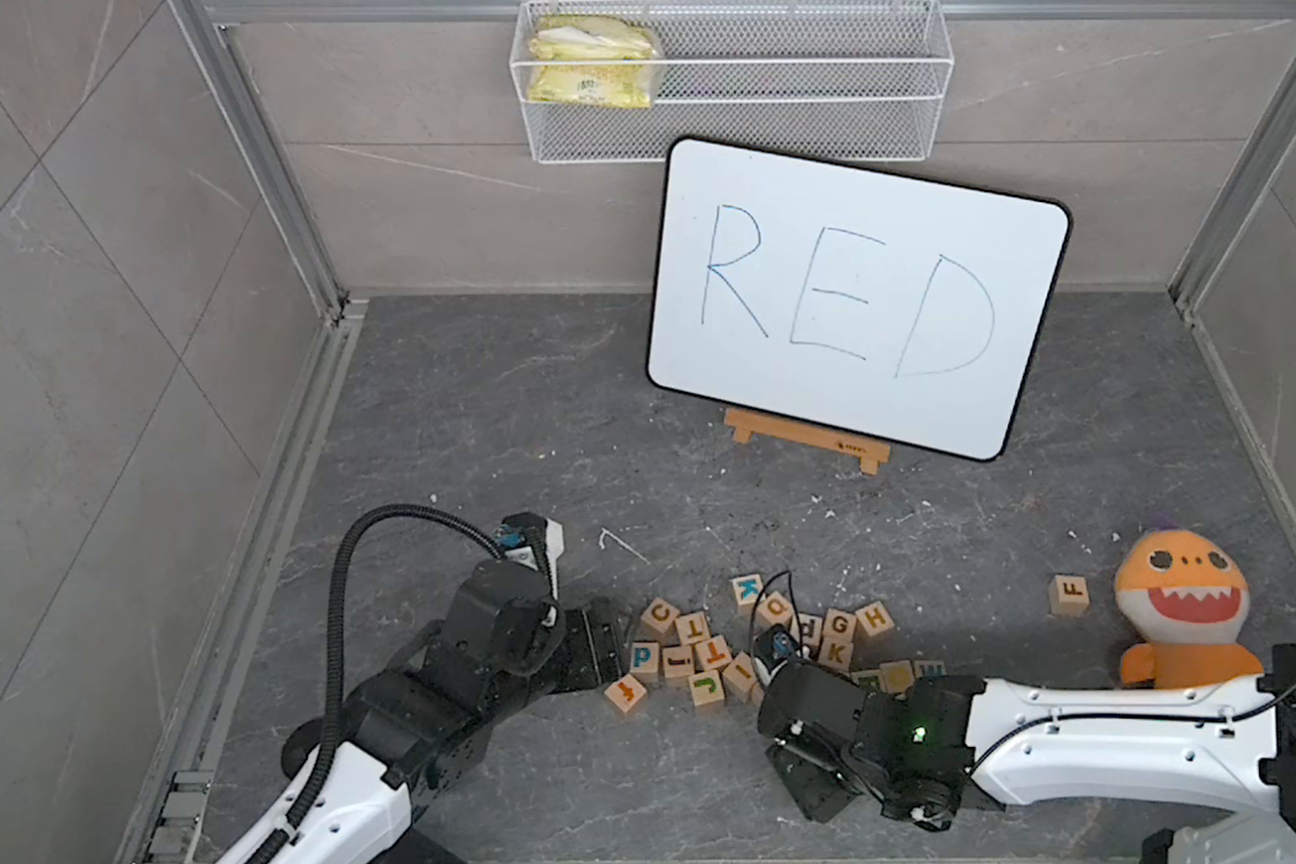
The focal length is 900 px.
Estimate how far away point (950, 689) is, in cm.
60.3
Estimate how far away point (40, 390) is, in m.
0.75
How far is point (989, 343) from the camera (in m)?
0.95
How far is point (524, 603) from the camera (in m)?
0.62
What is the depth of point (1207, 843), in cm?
61.0
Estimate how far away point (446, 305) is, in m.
1.23
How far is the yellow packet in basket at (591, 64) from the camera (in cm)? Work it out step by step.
Opposite edges: (529, 64), (653, 64)
Physical size ≈ 12.3 cm
Size in pixels = 653 - 529 = 124 px
Depth = focal length * physical size / size in pixels = 900 * 12.3 / 124 = 89.3 cm
